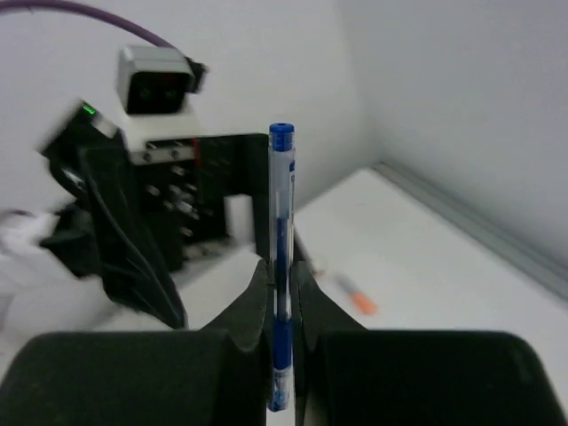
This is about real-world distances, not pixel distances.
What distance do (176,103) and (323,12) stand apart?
2.184 feet

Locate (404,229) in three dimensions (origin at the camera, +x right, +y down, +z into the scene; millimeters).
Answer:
(238, 25, 730)

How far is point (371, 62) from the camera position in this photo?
0.739 m

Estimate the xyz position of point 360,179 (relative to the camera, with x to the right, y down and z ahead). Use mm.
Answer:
(176, -94, 876)

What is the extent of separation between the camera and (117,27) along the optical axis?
0.610 meters

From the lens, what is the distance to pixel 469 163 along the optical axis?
24.86 inches

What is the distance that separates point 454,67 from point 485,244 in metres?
0.332

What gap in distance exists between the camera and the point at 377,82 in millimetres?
756

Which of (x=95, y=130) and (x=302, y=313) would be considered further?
(x=95, y=130)

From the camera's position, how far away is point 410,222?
738 millimetres

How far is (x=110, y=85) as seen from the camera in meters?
0.649

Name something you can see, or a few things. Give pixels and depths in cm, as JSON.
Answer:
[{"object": "blue pen", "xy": [281, 248], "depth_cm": 12.5}]

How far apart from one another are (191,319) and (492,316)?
57.1 centimetres

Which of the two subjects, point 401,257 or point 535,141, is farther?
point 401,257

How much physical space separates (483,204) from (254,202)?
550 millimetres

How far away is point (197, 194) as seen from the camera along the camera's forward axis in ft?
0.893

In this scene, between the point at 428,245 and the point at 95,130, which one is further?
the point at 428,245

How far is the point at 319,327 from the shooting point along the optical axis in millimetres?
81
